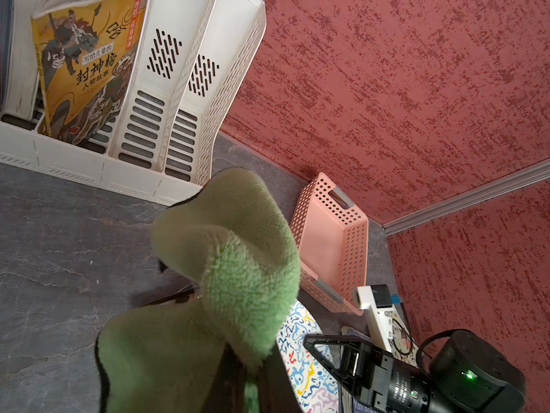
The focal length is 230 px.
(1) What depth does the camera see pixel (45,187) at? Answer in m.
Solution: Approx. 0.317 meters.
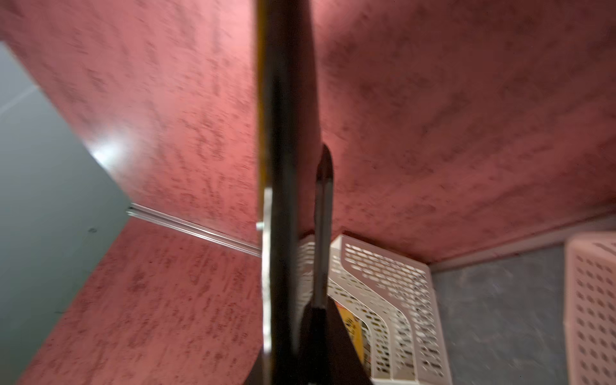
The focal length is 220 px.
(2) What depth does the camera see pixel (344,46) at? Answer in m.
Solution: Approx. 0.231 meters.
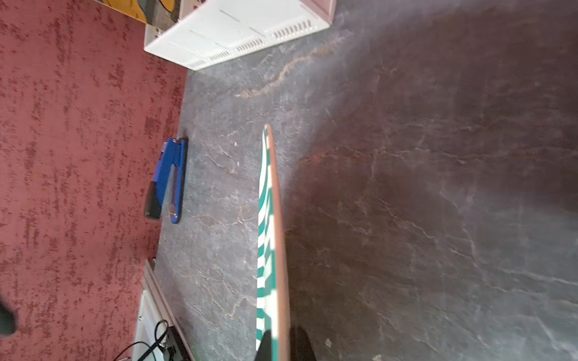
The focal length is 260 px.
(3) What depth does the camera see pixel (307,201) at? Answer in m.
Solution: Approx. 0.266 meters.
